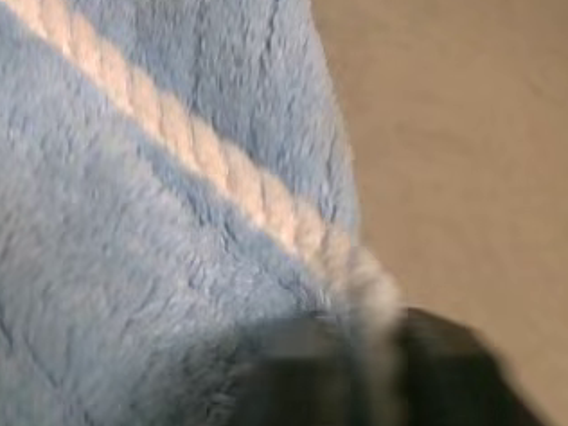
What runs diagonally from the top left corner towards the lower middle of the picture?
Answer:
It is a thick, pale rope.
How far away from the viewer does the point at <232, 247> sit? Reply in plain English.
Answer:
The point at <232, 247> appears at a camera distance of 99 millimetres.
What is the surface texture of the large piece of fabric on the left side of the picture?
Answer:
It has a soft, fluffy, plush texture.
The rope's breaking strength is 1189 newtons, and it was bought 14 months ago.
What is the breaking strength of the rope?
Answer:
The rope's breaking strength is 1189 newtons.
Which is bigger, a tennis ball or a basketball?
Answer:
A basketball is bigger than a tennis ball.
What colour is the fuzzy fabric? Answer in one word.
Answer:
Blue
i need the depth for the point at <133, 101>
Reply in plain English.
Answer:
From the viewpoint of this photo, the point at <133, 101> is 108 millimetres away.
